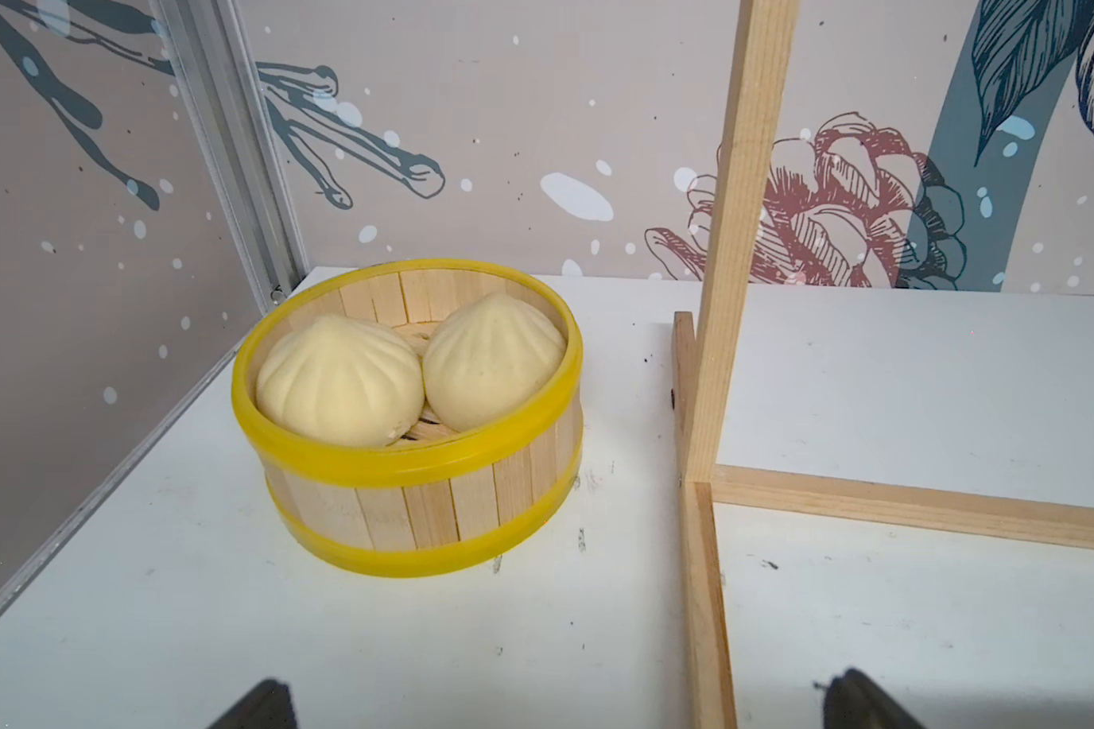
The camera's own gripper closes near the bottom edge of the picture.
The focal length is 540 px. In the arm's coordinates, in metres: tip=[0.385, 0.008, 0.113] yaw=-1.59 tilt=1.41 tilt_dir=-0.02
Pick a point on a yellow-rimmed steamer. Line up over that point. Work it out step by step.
Yellow-rimmed steamer: pixel (432, 513)
Where the gripper would land: below the picture
Gap right in the picture ≈ -0.047 m
Gap up in the picture ≈ 0.102 m
Picture right, in the arm's axes = (cos(yaw), sin(yaw)) = (cos(-1.59), sin(-1.59)) = (-0.019, -1.000)
Picture up, in the arm's axes = (-sin(yaw), cos(yaw)) = (1.000, -0.019)
Move = gap right · picture right + gap up · picture up = -0.047 · (-0.019, -1.000) + 0.102 · (1.000, -0.019) = (0.103, 0.045) m
New position = tip + move = (0.385, 0.008) + (0.103, 0.045) = (0.488, 0.053) m
Distance to move = √(0.103² + 0.045²) = 0.112 m
Lined up before the move (within 0.02 m)? 0.112 ≥ 0.02, so no
